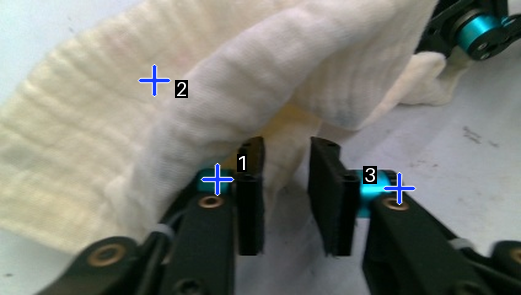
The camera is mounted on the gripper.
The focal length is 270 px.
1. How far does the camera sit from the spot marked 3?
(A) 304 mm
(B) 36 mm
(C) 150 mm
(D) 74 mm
D
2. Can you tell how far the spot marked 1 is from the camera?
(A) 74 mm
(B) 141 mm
A
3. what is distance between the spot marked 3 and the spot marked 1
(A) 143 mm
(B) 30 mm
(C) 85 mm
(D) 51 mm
D
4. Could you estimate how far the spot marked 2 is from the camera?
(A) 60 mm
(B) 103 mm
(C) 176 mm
B
